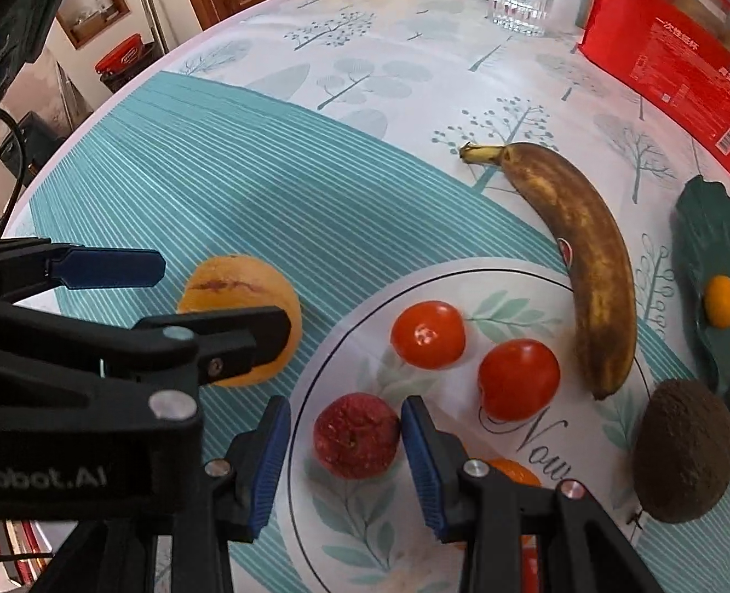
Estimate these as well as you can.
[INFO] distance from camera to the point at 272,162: 19.7cm
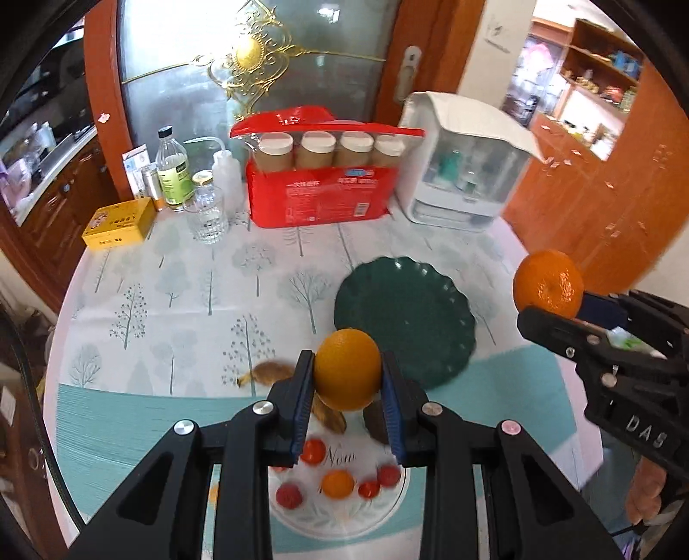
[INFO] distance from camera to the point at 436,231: 58.3cm
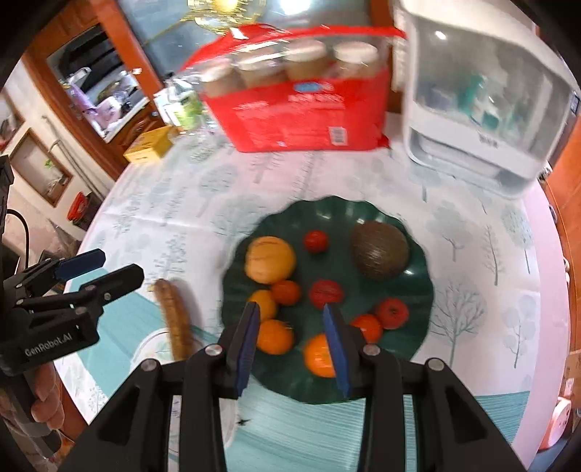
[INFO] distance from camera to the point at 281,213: 29.0cm
